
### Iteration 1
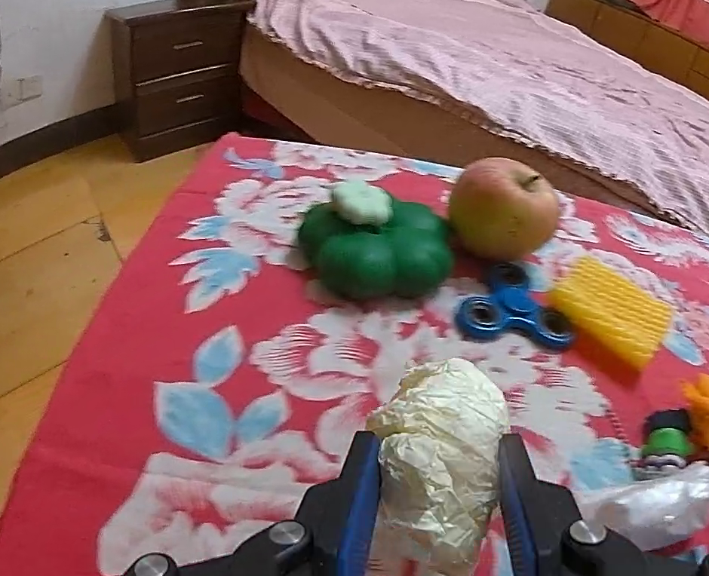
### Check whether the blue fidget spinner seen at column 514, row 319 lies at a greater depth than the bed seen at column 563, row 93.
No.

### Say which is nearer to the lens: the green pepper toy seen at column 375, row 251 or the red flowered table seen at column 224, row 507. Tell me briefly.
The red flowered table.

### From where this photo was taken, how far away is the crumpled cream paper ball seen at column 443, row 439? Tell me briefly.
Roughly 106 millimetres from the viewpoint.


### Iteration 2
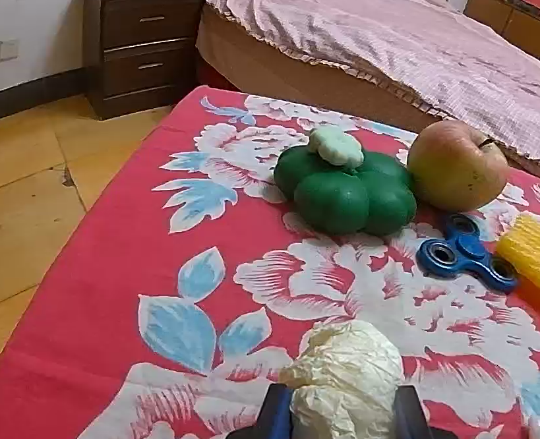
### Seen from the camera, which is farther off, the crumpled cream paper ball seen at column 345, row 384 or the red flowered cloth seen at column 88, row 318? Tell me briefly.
I think the red flowered cloth.


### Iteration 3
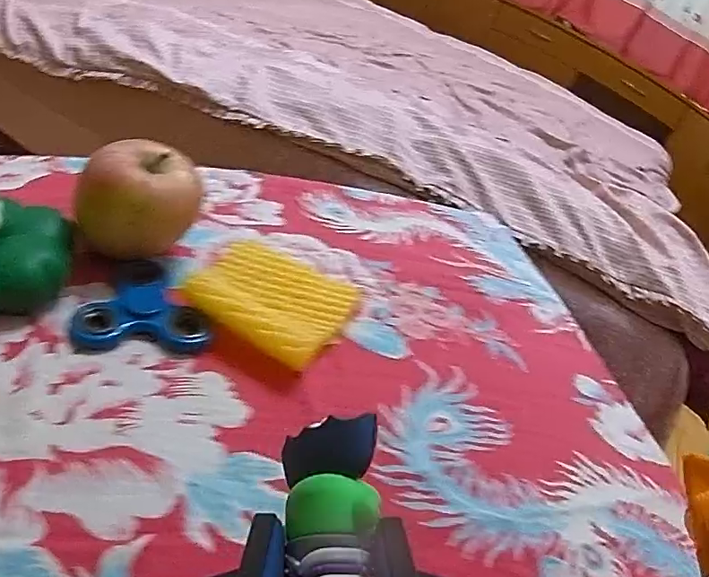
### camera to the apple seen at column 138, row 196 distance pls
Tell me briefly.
Close to 264 millimetres.


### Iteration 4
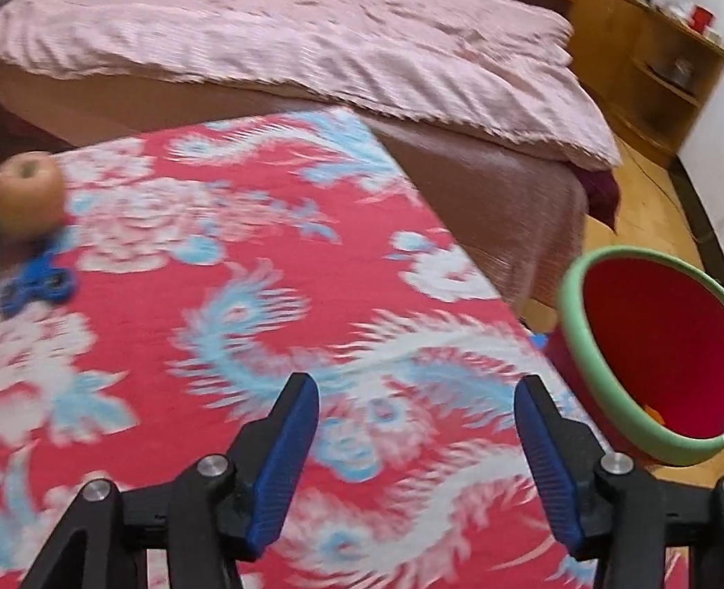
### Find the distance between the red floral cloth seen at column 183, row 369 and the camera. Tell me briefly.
Somewhere near 229 millimetres.

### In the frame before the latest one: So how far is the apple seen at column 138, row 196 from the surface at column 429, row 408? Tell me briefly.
Close to 187 millimetres.

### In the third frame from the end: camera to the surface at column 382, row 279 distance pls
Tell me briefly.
Roughly 218 millimetres from the viewpoint.

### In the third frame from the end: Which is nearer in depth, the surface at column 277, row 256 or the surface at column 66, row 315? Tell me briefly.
The surface at column 66, row 315, it seems.

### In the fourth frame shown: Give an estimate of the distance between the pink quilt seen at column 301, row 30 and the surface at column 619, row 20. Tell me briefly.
roughly 2260 millimetres

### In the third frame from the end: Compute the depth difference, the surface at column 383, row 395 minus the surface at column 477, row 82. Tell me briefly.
Roughly -755 millimetres.

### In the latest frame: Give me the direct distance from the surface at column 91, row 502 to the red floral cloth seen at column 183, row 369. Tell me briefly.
About 169 millimetres, straight-line.

